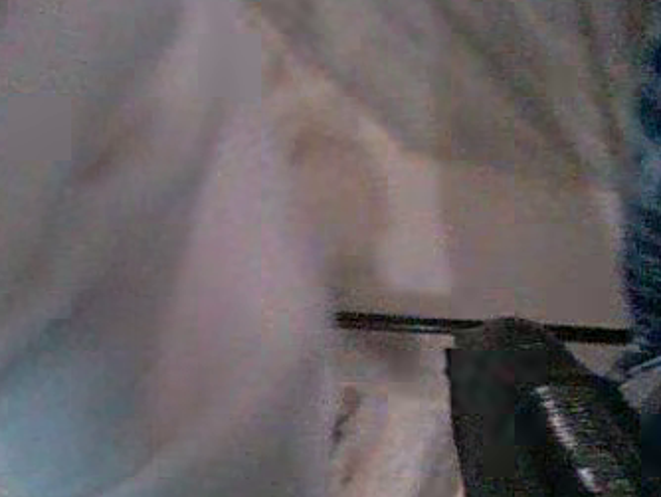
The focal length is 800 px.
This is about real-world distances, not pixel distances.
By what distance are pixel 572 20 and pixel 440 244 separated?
346mm

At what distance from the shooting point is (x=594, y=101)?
0.94 m

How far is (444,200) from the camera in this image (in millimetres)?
870

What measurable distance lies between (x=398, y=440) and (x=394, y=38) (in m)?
0.47

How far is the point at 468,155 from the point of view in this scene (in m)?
0.90

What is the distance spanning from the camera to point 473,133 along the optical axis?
90.8 centimetres

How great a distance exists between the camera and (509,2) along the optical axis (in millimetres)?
997

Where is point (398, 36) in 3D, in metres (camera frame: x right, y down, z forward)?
(0.077, -0.244, 0.958)

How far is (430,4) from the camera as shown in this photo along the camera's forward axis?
0.98m

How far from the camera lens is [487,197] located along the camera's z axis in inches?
34.43

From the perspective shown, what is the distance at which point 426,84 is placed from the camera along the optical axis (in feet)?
3.05

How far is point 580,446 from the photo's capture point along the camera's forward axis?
0.221ft

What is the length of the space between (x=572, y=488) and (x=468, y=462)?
0.02 m

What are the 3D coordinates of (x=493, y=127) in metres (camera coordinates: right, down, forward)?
(0.178, -0.131, 0.913)

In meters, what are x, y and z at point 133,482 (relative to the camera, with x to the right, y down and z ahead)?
(-0.014, 0.017, 0.055)

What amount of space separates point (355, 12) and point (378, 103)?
0.13 metres

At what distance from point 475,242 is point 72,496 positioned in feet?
2.67
